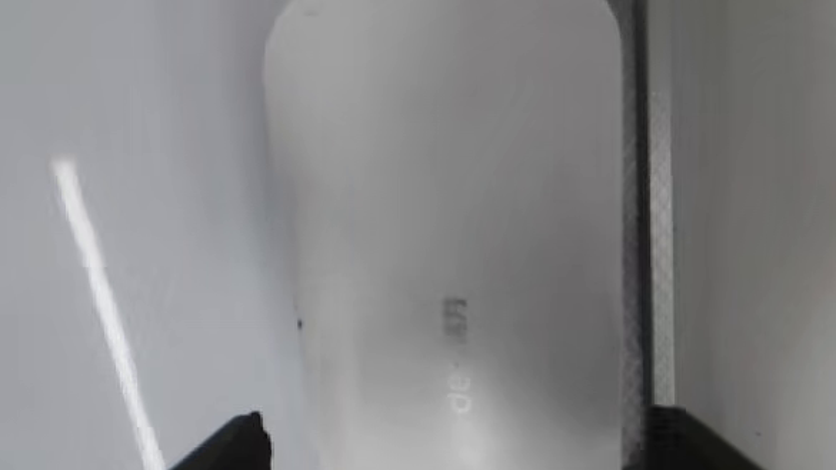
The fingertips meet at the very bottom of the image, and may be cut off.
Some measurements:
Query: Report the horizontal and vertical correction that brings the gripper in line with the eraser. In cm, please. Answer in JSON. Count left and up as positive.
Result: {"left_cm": 0.0, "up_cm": 2.5}
